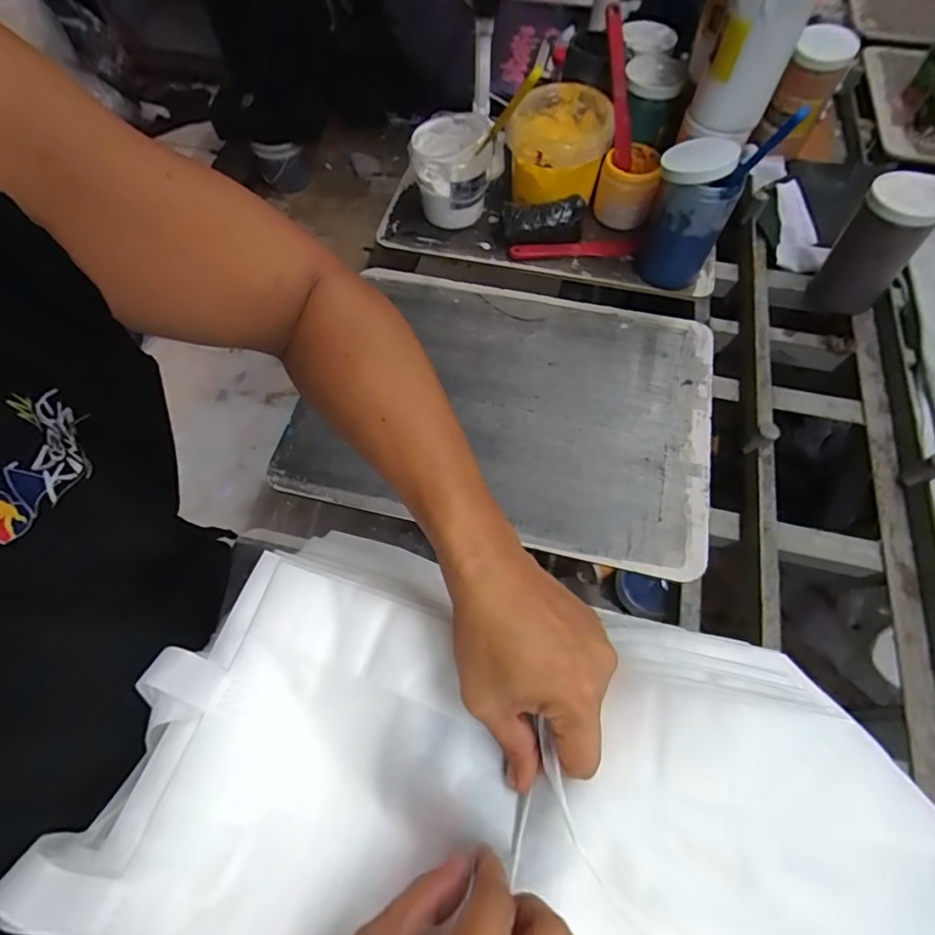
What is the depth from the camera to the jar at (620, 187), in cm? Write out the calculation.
Edges: (639, 143), (615, 230)
Real span across the view ≈ 14.8 cm
Apparent span = √((639 - 615)² + (230 - 143)²) = 90 px
Focal length ≈ 500 px
Distance = focal length × real span / apparent span = 500 × 14.8 / 90 = 82.2 cm
